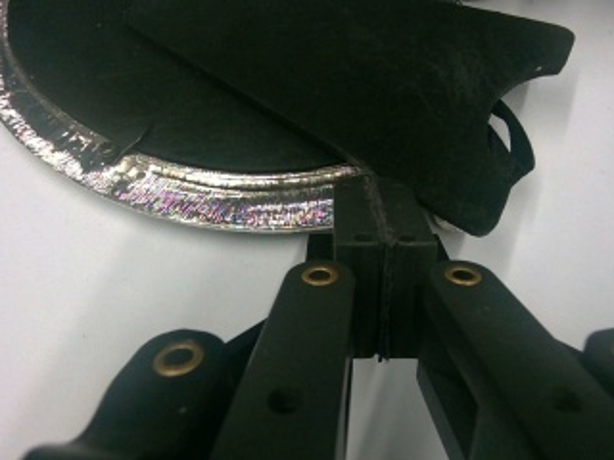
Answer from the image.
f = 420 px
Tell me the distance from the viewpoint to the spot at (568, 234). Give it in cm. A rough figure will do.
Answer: It's about 10 cm away.
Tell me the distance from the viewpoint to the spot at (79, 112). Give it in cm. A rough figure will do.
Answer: It's about 12 cm away.
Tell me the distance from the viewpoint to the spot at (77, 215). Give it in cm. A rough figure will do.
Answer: It's about 12 cm away.
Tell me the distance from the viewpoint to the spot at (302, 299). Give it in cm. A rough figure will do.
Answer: It's about 7 cm away.
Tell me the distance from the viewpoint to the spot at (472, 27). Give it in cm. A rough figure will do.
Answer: It's about 11 cm away.
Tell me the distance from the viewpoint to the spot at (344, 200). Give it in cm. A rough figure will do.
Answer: It's about 9 cm away.
